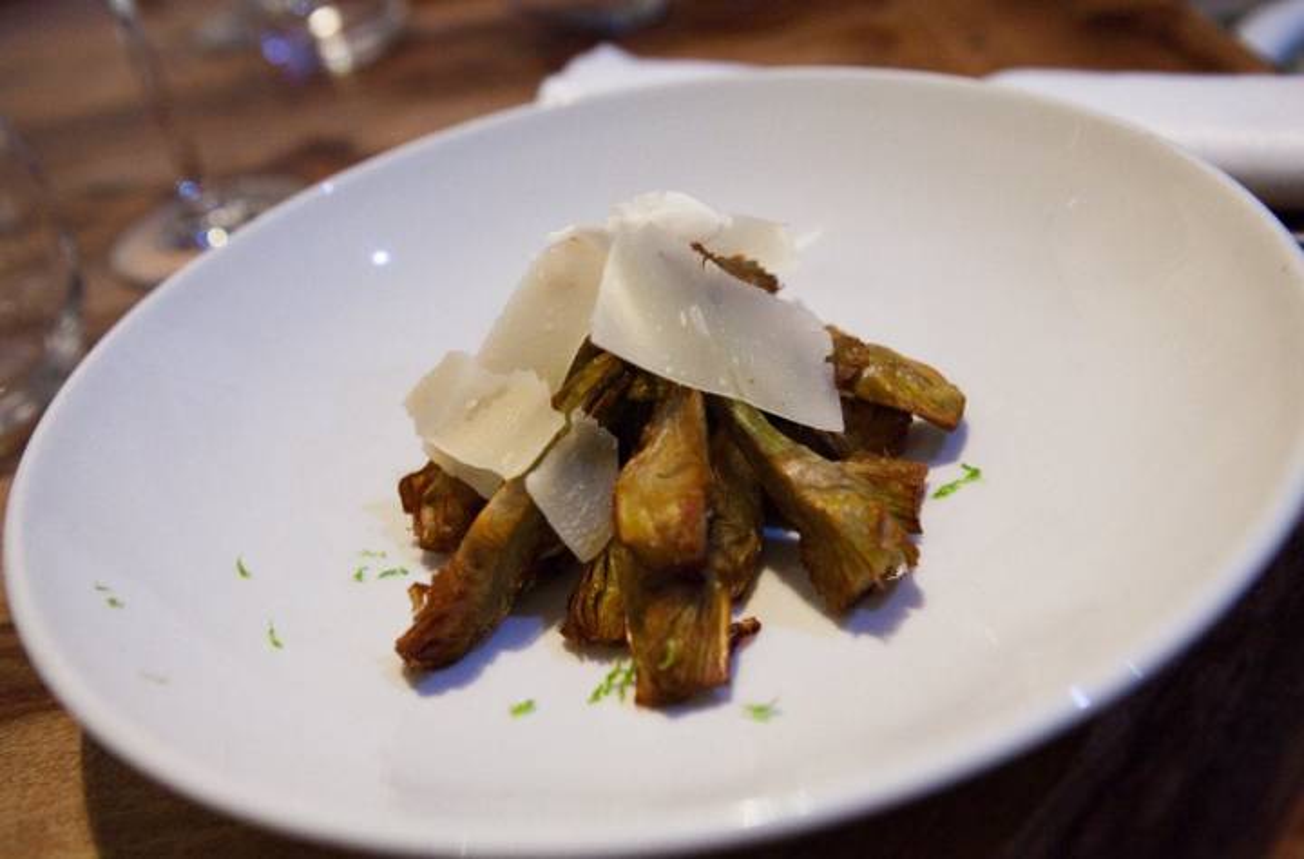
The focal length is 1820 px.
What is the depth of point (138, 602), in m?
0.377
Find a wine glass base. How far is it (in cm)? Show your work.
Location: (192, 229)
Endpoints: (113, 269), (296, 180)
Size in pixels = √((296 − 113)² + (269 − 180)²) = 203 px
Real size ≈ 6.7 cm
Distance = focal length × real size ÷ size in pixels = 1820 × 6.7 ÷ 203 = 60.1 cm
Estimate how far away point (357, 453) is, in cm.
43.3
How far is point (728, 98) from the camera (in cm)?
49.1
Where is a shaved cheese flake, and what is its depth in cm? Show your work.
Location: (712, 330)
Endpoints: (605, 270), (841, 405)
Size in pixels = √((841 − 605)² + (405 − 270)²) = 272 px
Real size ≈ 5.8 cm
Distance = focal length × real size ÷ size in pixels = 1820 × 5.8 ÷ 272 = 38.8 cm
